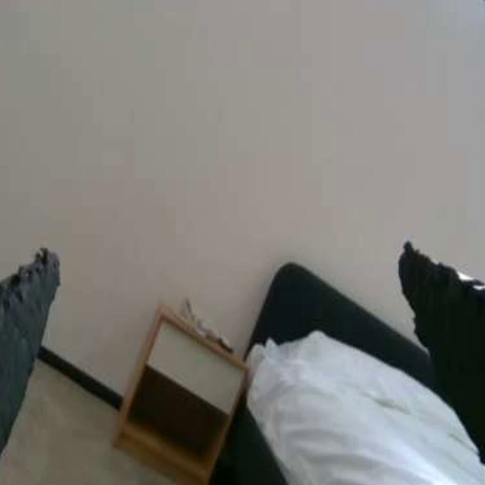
width of the wooden nightstand in scene (metres): 0.41
depth reading for the wooden nightstand (metres): 1.72
